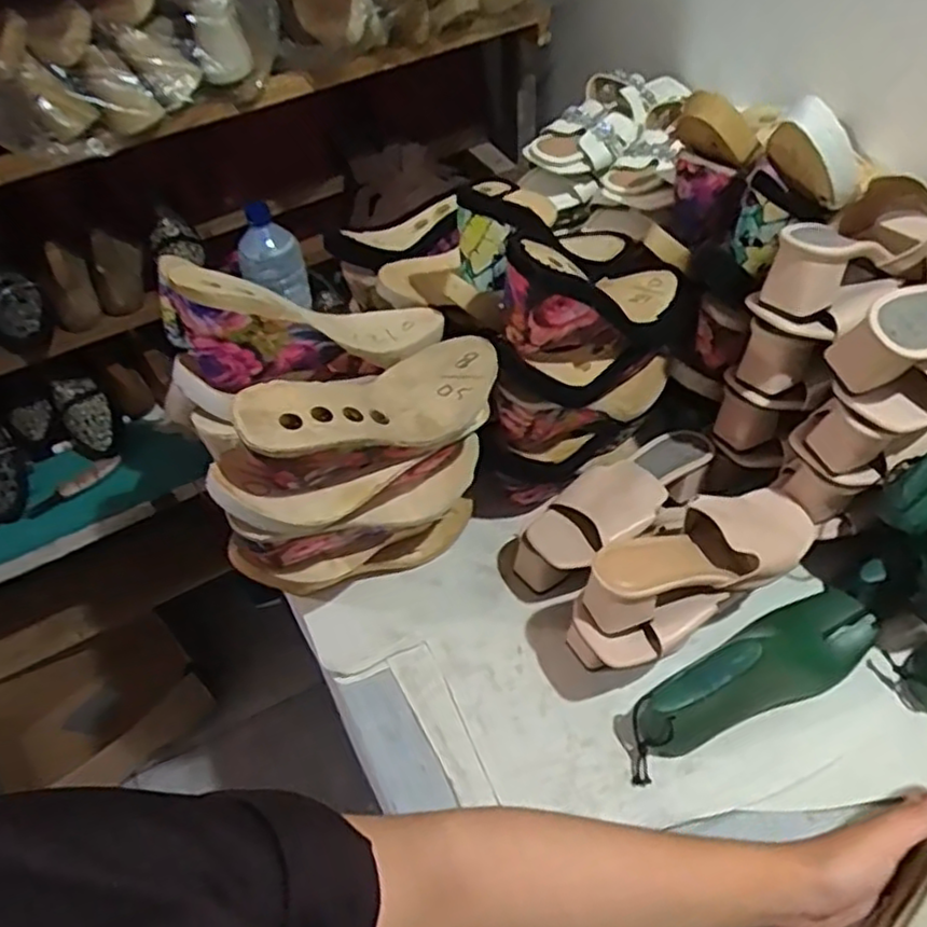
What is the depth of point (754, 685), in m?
0.613
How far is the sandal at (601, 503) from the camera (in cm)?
74.5
